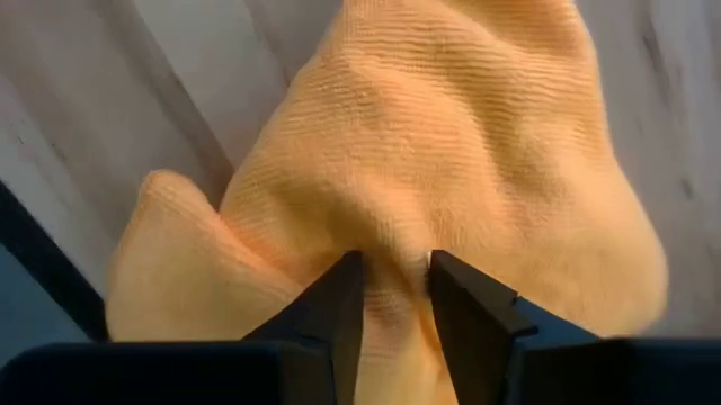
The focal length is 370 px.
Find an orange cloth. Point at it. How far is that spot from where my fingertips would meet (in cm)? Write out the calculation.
Where the fingertips would meet: pixel (403, 265), depth ≈ 10.9 cm
Orange cloth: pixel (434, 145), depth ≈ 10.8 cm
Ahead = object depth − fingertip depth = 10.8 − 10.9 = -0.1 cm
Right of the fingertips ≈ 0.9 cm
Down from the fingertips ≈ -3.6 cm
Total distance = √(ahead² + right² + down²) = √((-0.1)² + 0.9² + (-3.6)²) = 3.7 cm
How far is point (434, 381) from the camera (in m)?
0.12
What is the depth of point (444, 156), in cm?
11.0
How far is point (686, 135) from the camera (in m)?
0.15
